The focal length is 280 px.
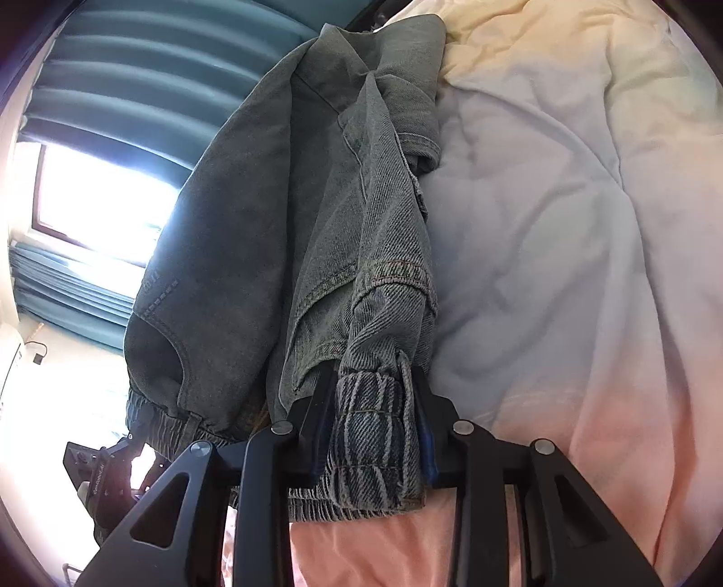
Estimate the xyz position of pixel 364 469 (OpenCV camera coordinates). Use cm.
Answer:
(-0.1, 5.5, 8.0)

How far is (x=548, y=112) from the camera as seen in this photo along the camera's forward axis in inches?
5.60

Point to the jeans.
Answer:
(294,203)

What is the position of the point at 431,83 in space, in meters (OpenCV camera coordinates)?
(0.066, -0.231, 0.217)

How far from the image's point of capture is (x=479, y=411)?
125 mm

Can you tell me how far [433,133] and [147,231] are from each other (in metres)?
1.430

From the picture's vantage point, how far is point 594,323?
0.315 feet

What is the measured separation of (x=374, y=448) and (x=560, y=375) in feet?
0.291

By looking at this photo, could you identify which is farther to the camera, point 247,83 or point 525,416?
point 247,83

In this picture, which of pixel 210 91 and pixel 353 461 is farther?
pixel 210 91

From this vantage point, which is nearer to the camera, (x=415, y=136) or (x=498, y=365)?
(x=498, y=365)

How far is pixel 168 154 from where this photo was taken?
0.978m

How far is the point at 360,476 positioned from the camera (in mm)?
79

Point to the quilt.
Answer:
(565,226)

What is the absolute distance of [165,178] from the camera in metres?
1.047

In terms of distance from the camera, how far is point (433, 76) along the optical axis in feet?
0.717

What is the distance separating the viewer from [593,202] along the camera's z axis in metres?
0.114
